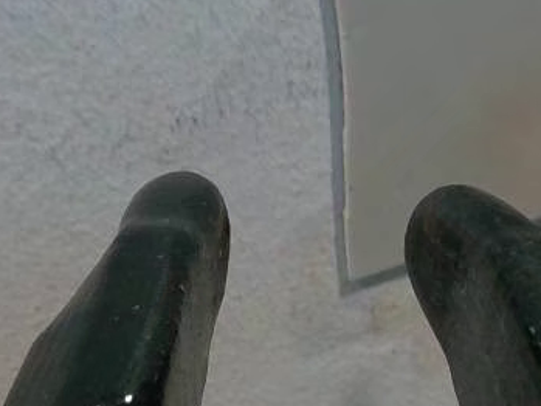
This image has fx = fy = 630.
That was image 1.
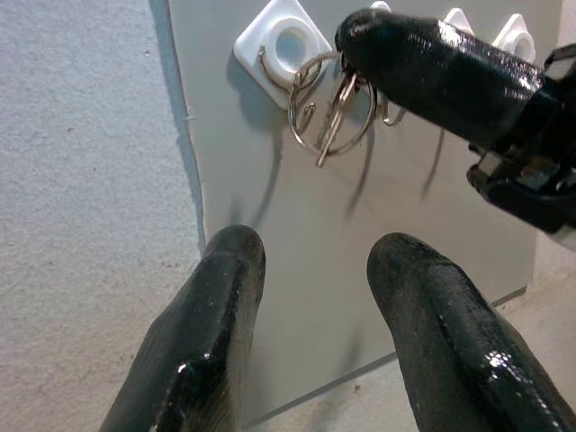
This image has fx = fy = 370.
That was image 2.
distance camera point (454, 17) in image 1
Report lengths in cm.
~19 cm

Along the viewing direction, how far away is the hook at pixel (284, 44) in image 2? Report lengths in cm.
~17 cm

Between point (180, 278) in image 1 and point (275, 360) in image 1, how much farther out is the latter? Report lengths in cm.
~16 cm

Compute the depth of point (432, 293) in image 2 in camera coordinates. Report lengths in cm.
~7 cm

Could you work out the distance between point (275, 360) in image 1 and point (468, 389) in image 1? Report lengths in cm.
~15 cm

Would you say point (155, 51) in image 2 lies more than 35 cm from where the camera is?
no

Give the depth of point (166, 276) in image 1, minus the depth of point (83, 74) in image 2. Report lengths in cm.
-7 cm

